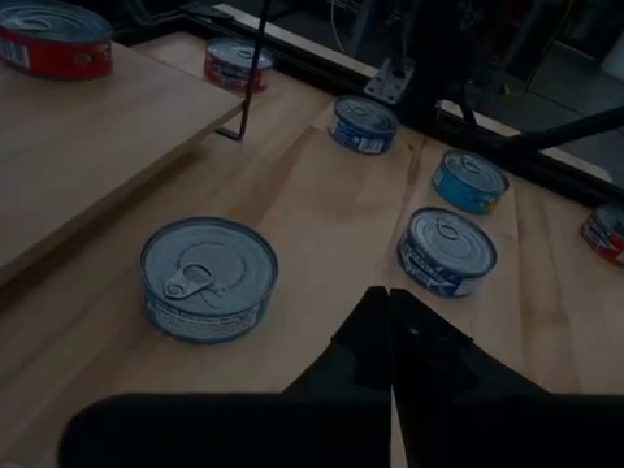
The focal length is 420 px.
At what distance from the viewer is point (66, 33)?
14.19 inches

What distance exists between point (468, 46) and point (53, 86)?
17.71 inches

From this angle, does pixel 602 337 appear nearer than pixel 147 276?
No

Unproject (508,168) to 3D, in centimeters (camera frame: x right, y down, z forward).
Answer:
(28.4, -9.5, 58.0)

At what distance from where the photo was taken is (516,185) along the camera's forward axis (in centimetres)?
55.6

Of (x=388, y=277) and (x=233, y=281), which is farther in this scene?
(x=388, y=277)

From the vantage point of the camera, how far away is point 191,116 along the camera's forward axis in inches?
15.00

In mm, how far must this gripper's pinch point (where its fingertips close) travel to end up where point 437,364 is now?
43

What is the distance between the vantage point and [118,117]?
35.0 centimetres

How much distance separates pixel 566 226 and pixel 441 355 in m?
0.534

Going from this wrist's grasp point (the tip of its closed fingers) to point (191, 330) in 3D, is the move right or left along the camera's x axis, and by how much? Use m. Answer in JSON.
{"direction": "left", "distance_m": 0.092}

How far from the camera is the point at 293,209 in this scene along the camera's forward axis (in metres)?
0.393

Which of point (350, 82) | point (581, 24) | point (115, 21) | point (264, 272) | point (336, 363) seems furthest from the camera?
point (581, 24)

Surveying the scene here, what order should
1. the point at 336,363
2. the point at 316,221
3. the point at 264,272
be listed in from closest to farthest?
the point at 336,363, the point at 264,272, the point at 316,221

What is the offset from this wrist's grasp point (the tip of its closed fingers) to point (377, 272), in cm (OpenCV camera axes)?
(3.5, 1.3, 24.9)

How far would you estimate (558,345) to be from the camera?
0.346m

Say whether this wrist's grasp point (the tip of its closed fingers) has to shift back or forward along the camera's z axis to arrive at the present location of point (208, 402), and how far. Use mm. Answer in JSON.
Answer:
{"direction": "back", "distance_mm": 71}

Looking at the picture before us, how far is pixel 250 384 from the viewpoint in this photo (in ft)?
0.842

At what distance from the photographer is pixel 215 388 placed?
250 millimetres

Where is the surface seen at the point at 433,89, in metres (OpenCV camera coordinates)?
(0.167, -0.199, 0.563)

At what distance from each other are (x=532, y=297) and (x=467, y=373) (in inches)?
14.89

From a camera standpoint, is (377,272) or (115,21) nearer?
(377,272)

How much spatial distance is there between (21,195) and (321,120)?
353 mm

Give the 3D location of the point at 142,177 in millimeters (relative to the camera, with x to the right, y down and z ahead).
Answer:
(-120, -40, 315)

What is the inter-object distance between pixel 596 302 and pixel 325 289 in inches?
11.61

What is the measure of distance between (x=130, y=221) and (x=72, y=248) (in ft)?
0.147

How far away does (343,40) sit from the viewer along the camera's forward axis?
10.436ft
